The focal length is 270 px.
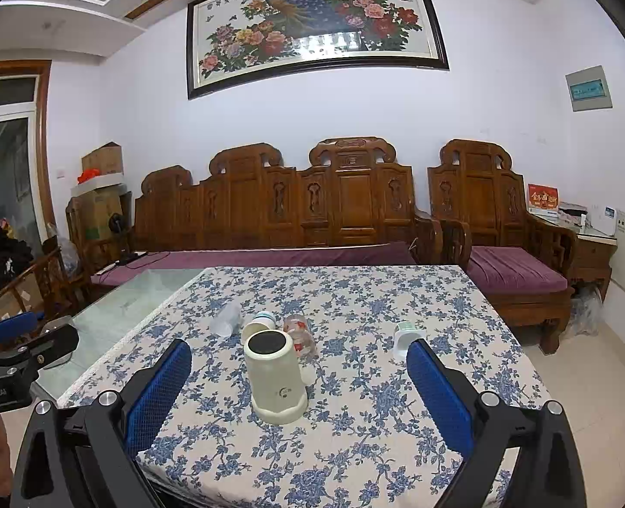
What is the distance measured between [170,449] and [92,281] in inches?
66.26

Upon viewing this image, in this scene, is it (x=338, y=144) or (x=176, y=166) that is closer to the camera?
(x=338, y=144)

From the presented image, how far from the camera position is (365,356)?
0.495 meters

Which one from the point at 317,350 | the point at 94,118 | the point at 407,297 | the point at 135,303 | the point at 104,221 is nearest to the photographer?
the point at 317,350

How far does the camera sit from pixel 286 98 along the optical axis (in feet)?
5.026

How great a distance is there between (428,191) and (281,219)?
0.953m

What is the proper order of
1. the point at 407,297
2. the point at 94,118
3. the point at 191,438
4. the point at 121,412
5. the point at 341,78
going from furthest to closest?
the point at 94,118 → the point at 341,78 → the point at 407,297 → the point at 191,438 → the point at 121,412

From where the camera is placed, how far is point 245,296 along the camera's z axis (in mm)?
788

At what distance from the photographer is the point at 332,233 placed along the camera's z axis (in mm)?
1606

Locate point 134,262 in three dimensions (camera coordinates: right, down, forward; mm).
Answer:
(-1294, 44, 1631)

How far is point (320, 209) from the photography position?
63.56 inches

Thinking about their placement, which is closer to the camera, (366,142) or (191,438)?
(191,438)

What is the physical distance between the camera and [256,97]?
155.9 centimetres

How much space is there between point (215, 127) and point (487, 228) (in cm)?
194.6

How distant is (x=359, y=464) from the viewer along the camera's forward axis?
0.898ft

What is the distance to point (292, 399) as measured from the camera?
1.147 ft

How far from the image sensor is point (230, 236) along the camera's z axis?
175.1cm

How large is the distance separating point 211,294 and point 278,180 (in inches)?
41.05

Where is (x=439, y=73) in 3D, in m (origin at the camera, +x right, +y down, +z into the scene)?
(0.835, -1.178, 1.291)

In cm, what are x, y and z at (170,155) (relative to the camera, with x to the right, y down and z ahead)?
(-110.4, -79.7, 178.9)

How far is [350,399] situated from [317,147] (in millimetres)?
1479

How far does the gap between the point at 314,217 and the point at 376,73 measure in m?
1.043

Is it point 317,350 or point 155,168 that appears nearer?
point 317,350
